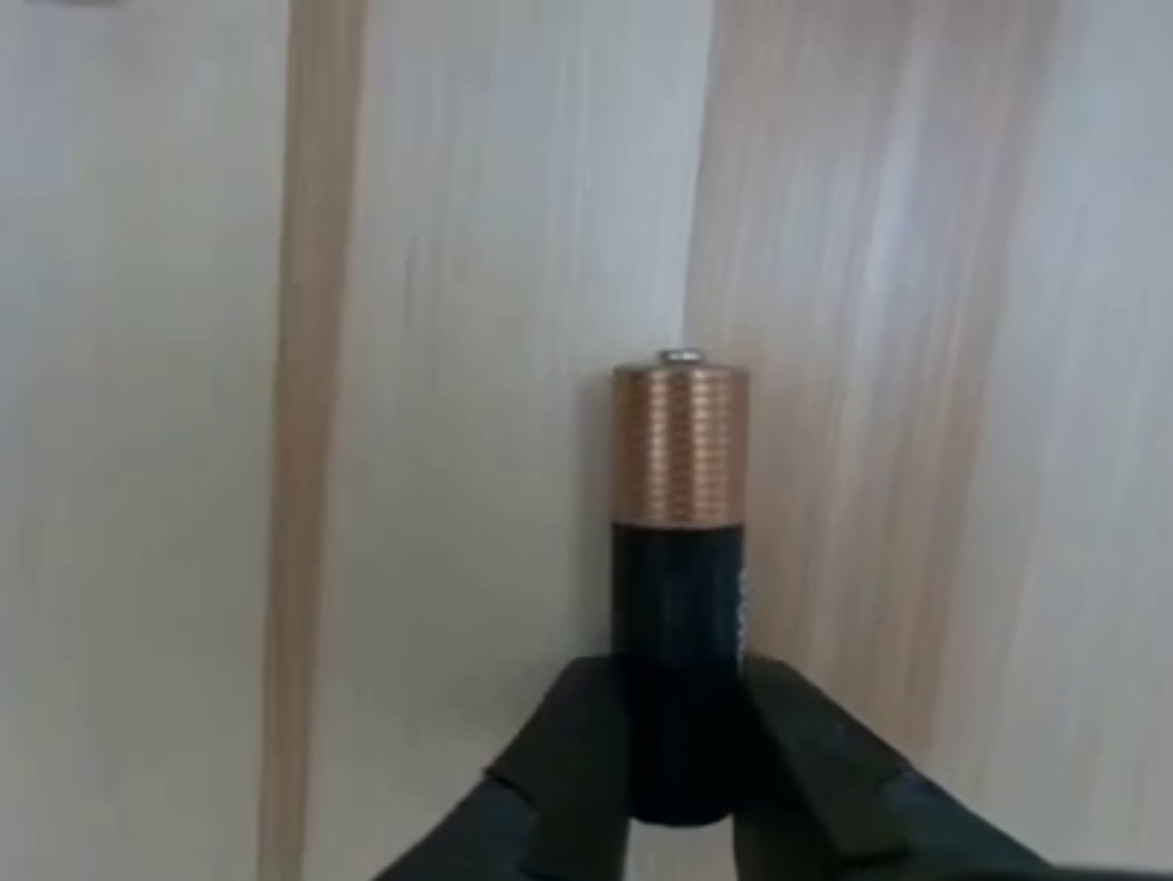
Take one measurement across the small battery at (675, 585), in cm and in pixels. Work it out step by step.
True size ≈ 1.3 cm
Edge pixels: (610, 585), (743, 587)
Size in the image = √((743 - 610)² + (587 - 585)²) = 133 px
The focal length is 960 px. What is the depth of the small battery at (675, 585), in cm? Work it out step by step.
Depth = focal length × true size / size in the image = 960 × 1.3 / 133 = 9.4 cm
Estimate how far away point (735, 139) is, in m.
0.10
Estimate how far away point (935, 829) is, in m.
0.07
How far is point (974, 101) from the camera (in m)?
0.10
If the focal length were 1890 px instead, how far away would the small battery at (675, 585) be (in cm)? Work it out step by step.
Depth = focal length × true size / size in the image = 1890 × 1.3 / 133 = 18.5 cm
